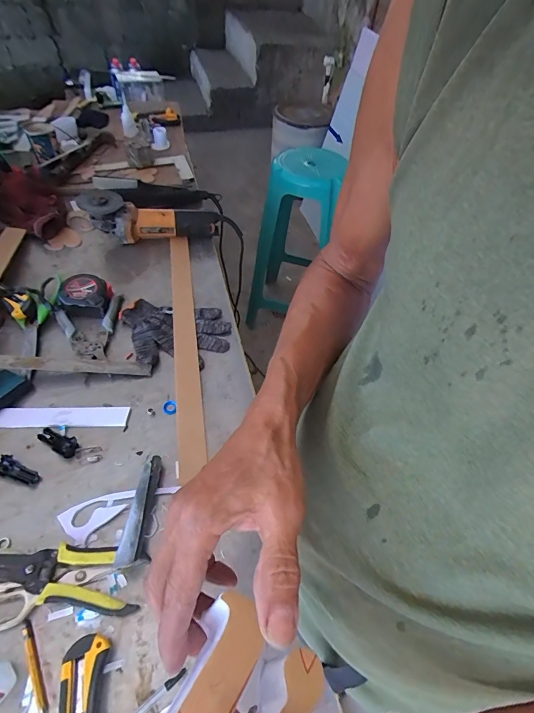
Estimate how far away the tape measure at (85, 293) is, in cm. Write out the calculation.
Edges: (57, 295), (113, 295)
Real size ≈ 10.1 cm
Apparent size = 113 - 57 = 56 px
Focal length ≈ 370 px
Distance = focal length * real size / apparent size = 370 * 10.1 / 56 = 66.7 cm
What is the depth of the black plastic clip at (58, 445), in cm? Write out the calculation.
Edges: (43, 430), (77, 453)
Real size ≈ 5.7 cm
Apparent size = sqrt((77 - 43)^2 + (453 - 430)^2) = 41 px
Distance = focal length * real size / apparent size = 370 * 5.7 / 41 = 51.4 cm
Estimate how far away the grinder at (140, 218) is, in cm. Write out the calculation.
Edges: (76, 202), (216, 230)
Real size ≈ 31.9 cm
Apparent size = sqrt((216 - 76)^2 + (230 - 202)^2) = 143 px
Distance = focal length * real size / apparent size = 370 * 31.9 / 143 = 82.5 cm
